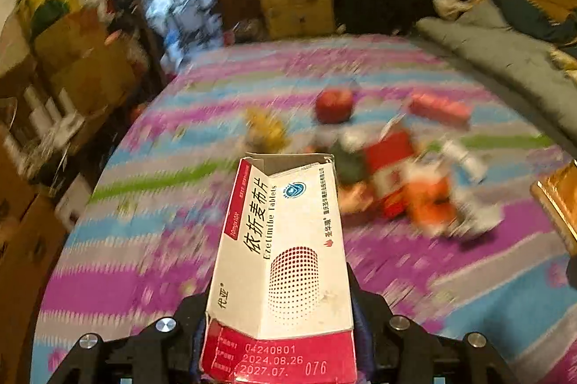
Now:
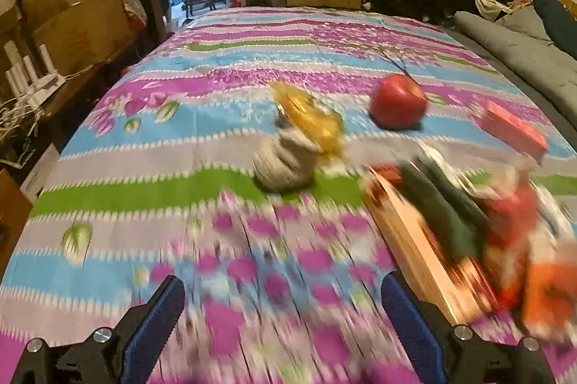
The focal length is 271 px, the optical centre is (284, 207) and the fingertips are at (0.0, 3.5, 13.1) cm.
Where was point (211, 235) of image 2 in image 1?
[210, 191]
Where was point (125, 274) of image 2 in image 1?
[159, 218]
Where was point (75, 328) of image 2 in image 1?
[125, 254]
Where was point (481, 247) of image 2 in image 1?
[366, 176]
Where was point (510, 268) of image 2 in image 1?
[386, 184]
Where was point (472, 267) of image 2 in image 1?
[358, 187]
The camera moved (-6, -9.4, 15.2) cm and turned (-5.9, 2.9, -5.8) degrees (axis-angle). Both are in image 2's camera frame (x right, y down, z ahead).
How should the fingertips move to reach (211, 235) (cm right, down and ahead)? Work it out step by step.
Match in image 1: (210, 191)
Lens distortion: small
Corrected for the turn = (210, 191) rotated by (5.9, -2.9, 5.8) degrees = (197, 154)
Disparity in y = 154 - 235 = -81 px
Pixels from centre = 154 - 207 = -53 px
Depth = (focal length × move down - pixels from centre × move ahead) / disparity = (271 × (-9.4) - (-53) × 15.2) / (-81) = (-2547.4 - (-805.6)) / (-81) = -1741.8 / (-81) = 21.5 cm
Right of the camera = (x - centre x) × depth / focal length = (211 - 284) × 21.5 / 271 = -5.8 cm
Down from the camera = (y - centre y) × depth / focal length = (235 - 207) × 21.5 / 271 = 2.2 cm
From the fingertips = (right, down, depth) - fingertips = (-5.8, 2.2, 21.5) - (0.0, 3.5, 13.1) = (-5.8, -1.3, 8.4) cm
Would closing now pinch that exact spot? no
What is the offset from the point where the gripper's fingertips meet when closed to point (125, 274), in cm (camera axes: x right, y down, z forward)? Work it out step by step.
Match in image 1: (159, 218)
Lens distortion: too large to triangulate
Depth by eye ≈ 18.9 cm
Right of the camera ≈ -13.0 cm
Down from the camera ≈ 5.5 cm
From the fingertips = (right, down, depth) - fingertips = (-13.0, 5.5, 18.9) - (0.0, 3.5, 13.1) = (-13.0, 2.0, 5.8) cm
Would closing now pinch that exact spot? no
